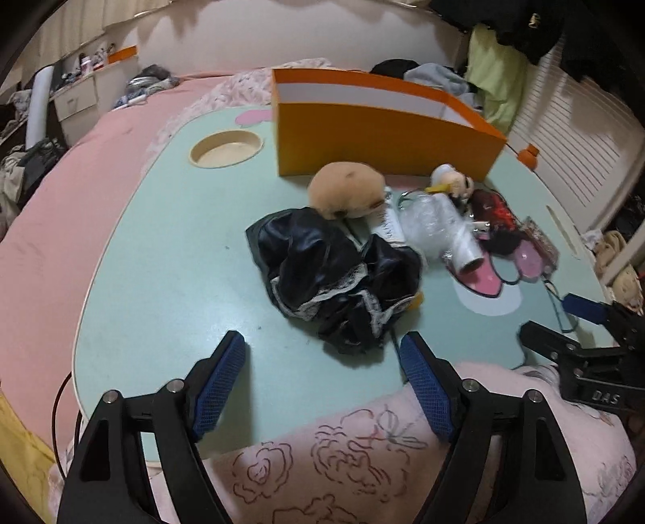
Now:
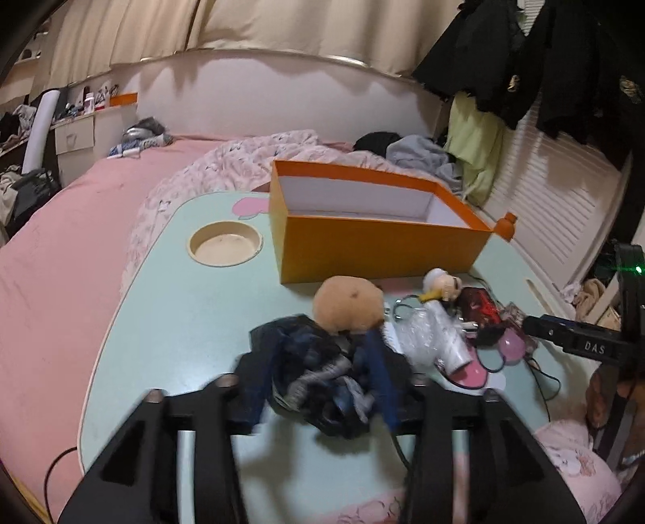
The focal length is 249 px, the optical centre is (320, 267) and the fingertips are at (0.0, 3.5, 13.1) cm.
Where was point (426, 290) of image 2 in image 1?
[434, 184]
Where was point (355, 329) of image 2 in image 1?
[352, 210]
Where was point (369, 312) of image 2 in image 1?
[367, 192]
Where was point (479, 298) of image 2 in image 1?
[493, 201]
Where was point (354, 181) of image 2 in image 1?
[359, 86]
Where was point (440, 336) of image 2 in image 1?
[447, 227]
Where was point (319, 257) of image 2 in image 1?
[317, 148]
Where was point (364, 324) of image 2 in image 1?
[361, 204]
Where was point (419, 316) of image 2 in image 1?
[423, 201]
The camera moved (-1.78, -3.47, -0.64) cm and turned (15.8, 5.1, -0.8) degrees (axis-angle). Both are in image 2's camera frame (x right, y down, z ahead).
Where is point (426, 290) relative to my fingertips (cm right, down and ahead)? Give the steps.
Match in image 1: (434, 184)
Lens distortion: too large to triangulate
Depth ≈ 21.8 cm
Right of the camera ≈ 10.0 cm
Down from the camera ≈ 2.2 cm
Offset = (right, down, depth) - fingertips = (10.0, 2.2, 21.8) - (0.0, 3.5, 13.1) = (10.0, -1.3, 8.7) cm
Would closing now pinch that exact spot? no
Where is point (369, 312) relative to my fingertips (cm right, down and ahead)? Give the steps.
Match in image 1: (367, 192)
Lens distortion: too large to triangulate
Depth ≈ 16.4 cm
Right of the camera ≈ 3.4 cm
Down from the camera ≈ 3.0 cm
Offset = (right, down, depth) - fingertips = (3.4, 3.0, 16.4) - (0.0, 3.5, 13.1) = (3.4, -0.5, 3.3) cm
Would closing now pinch that exact spot? no
